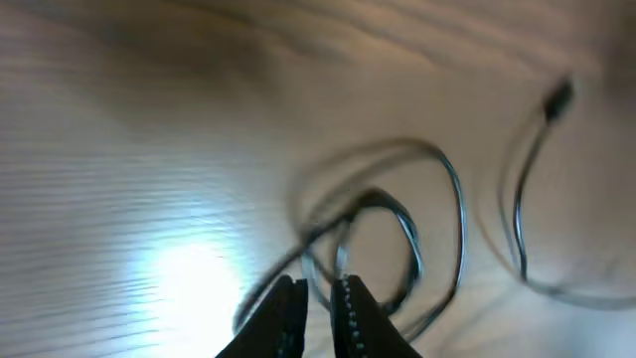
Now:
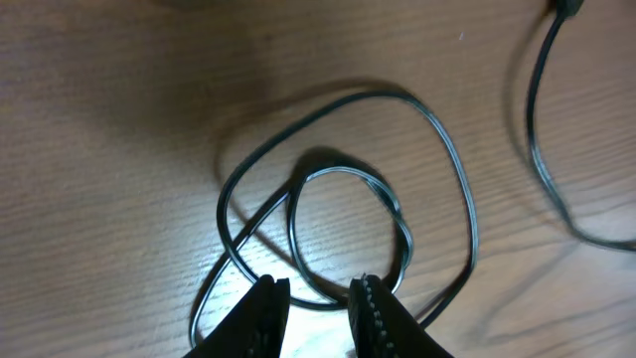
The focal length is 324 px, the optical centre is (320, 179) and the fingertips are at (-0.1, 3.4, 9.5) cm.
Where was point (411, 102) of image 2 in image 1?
[443, 162]
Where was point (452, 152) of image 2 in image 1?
[461, 201]
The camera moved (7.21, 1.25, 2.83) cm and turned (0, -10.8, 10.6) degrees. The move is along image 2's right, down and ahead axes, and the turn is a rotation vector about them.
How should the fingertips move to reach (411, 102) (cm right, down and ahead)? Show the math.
In image 1: (443, 162)
Lens distortion: small
Corrected for the turn = (443, 162) rotated by (0, 10.8, -10.6) degrees = (513, 130)
Disparity in x = 513 − 411 = 102 px
Pixels from centre = 513 − 320 = 193 px
Depth = (focal length × move right − pixels from centre × move ahead) ÷ disparity = (324 × 7.21 − 193 × 2.83) ÷ 102 = (2336.04 − 546.19) ÷ 102 = 1789.85 ÷ 102 = 17.5 cm
Right of the camera = (x − centre x) × depth ÷ focal length = (411 − 320) × 17.5 ÷ 324 = 4.9 cm
Down from the camera = (y − centre y) × depth ÷ focal length = (102 − 179) × 17.5 ÷ 324 = -4.2 cm
From the fingertips = (right, down, depth) − fingertips = (4.9, -4.2, 17.5) − (-0.1, 3.4, 9.5) = (5.0, -7.6, 8.0) cm
Between the fingers? no
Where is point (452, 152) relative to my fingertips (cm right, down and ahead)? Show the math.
In image 1: (461, 201)
Lens distortion: small
Corrected for the turn = (461, 201) rotated by (0, 10.8, -10.6) degrees = (543, 168)
Disparity in x = 543 − 452 = 91 px
Pixels from centre = 543 − 320 = 223 px
Depth = (focal length × move right − pixels from centre × move ahead) ÷ disparity = (324 × 7.21 − 223 × 2.83) ÷ 91 = (2336.04 − 631.09) ÷ 91 = 1704.95 ÷ 91 = 18.7 cm
Right of the camera = (x − centre x) × depth ÷ focal length = (452 − 320) × 18.7 ÷ 324 = 7.6 cm
Down from the camera = (y − centre y) × depth ÷ focal length = (152 − 179) × 18.7 ÷ 324 = -1.6 cm
From the fingertips = (right, down, depth) − fingertips = (7.6, -1.6, 18.7) − (-0.1, 3.4, 9.5) = (7.7, -5.0, 9.2) cm
Between the fingers? no
